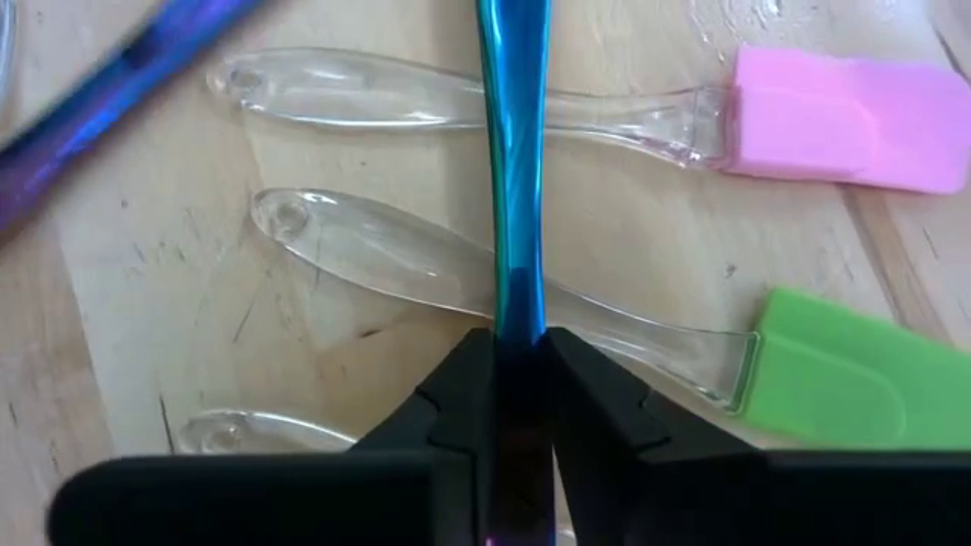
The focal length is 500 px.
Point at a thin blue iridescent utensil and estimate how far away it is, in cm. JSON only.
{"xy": [52, 141], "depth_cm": 10.6}
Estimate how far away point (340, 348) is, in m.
0.105
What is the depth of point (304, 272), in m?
0.106
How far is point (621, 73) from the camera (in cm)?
11.7
